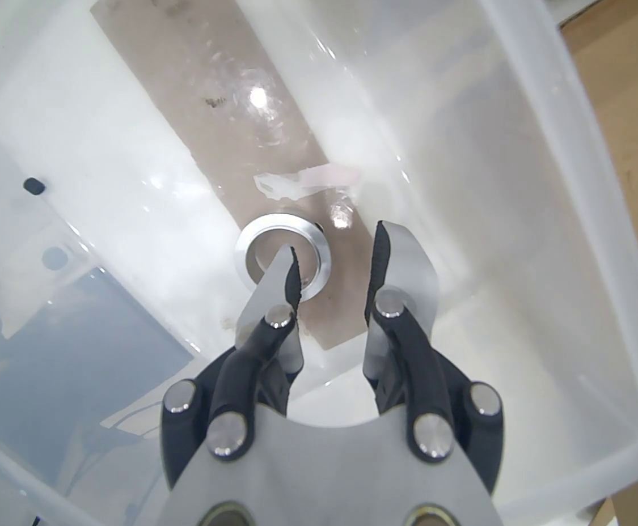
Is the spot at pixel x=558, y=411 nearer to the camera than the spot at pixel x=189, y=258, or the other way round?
The spot at pixel x=189, y=258.
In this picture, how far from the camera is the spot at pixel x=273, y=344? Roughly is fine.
~3 inches.
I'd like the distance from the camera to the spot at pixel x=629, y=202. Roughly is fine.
~5 inches.
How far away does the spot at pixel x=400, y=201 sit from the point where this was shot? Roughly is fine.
~5 inches.
